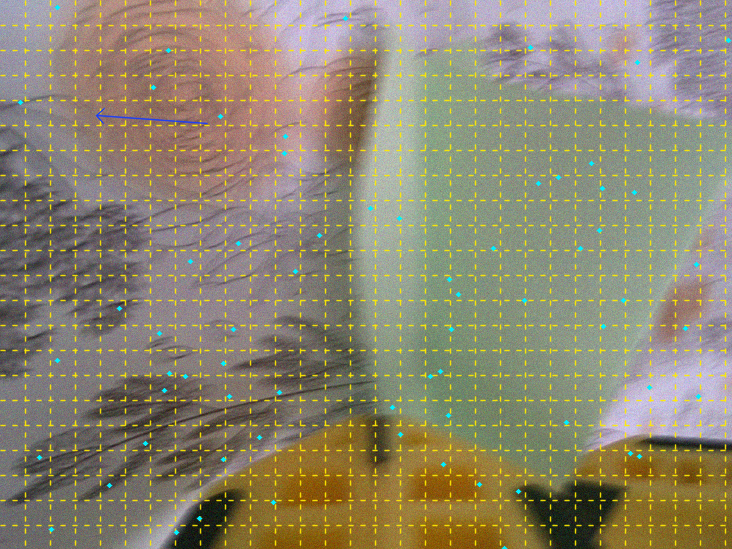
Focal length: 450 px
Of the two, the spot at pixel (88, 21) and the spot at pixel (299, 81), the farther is the spot at pixel (299, 81).
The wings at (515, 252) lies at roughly 10.2 centimeters from the camera.
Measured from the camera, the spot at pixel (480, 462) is 7.0 centimeters away.
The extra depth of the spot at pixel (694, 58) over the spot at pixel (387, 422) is 14.6 centimeters.
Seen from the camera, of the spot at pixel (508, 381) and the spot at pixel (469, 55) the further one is the spot at pixel (469, 55).
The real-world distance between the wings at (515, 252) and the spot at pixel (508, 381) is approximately 3.1 centimeters.
